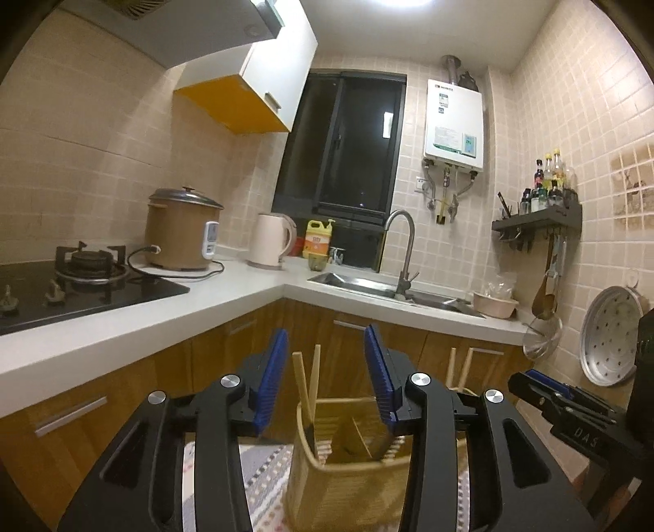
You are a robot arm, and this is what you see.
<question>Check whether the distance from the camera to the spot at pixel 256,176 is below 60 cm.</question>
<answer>no</answer>
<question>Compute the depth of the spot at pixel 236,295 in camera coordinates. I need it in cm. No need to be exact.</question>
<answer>approximately 58 cm</answer>
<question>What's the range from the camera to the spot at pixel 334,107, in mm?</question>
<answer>approximately 1409 mm</answer>
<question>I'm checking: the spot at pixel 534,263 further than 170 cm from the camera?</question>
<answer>no</answer>
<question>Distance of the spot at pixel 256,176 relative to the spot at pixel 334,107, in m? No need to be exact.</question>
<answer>approximately 0.74 m</answer>
